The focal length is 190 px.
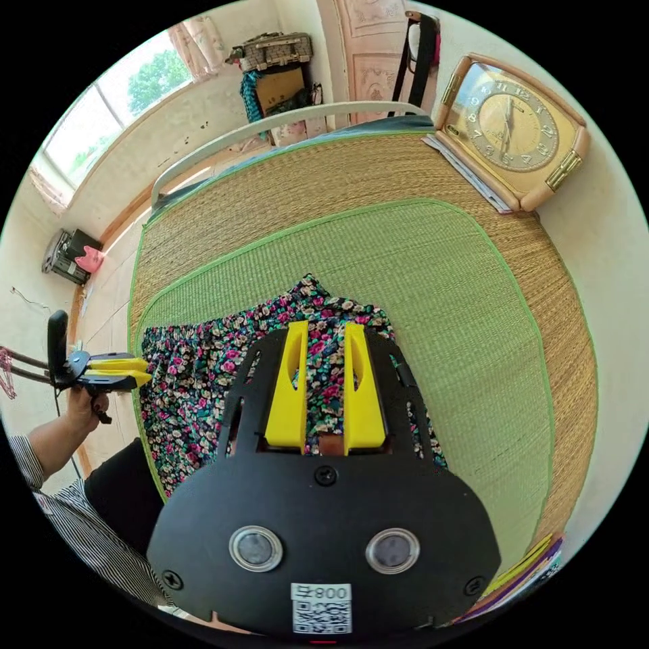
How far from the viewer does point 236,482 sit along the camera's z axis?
0.132 ft

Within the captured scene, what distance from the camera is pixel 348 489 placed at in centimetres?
4.0

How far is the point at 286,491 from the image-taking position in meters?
0.040

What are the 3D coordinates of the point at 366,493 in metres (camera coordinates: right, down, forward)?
(0.011, 0.044, 0.039)

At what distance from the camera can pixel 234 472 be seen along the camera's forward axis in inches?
1.67

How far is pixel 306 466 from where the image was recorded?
46mm

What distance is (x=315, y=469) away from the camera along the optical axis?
1.79 inches

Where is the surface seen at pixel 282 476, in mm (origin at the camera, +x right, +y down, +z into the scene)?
(-12, 41, 43)

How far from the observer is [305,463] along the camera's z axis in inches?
1.84

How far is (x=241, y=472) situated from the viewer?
0.140 ft

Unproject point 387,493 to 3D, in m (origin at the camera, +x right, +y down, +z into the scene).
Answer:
(0.017, 0.044, 0.039)

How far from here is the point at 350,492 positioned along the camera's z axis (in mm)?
40
